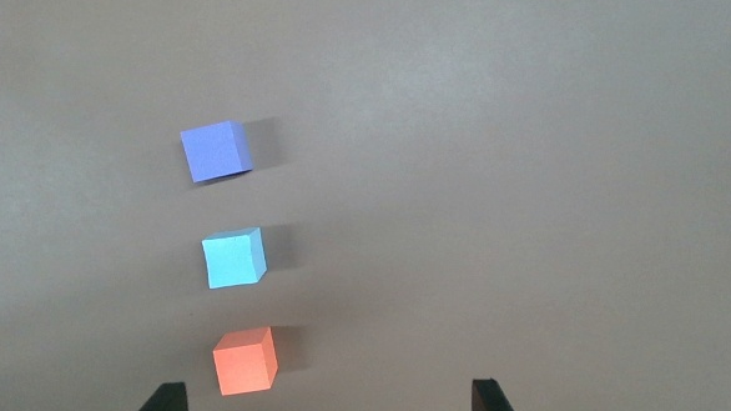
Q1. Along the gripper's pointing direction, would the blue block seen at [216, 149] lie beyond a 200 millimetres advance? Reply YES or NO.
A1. YES

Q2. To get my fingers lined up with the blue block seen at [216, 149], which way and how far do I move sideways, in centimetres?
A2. 15.2 centimetres to the left

